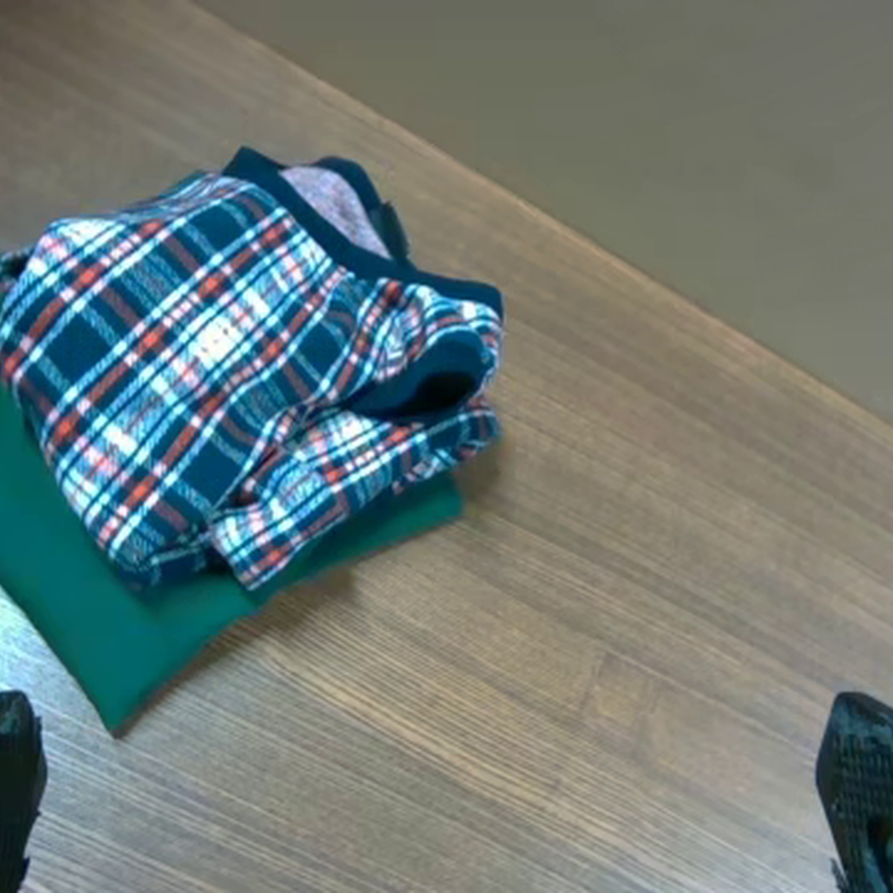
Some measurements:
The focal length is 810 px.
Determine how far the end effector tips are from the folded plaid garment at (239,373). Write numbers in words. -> eleven inches
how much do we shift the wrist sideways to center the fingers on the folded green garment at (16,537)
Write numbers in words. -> left seven inches
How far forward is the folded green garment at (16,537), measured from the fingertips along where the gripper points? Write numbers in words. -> nine inches
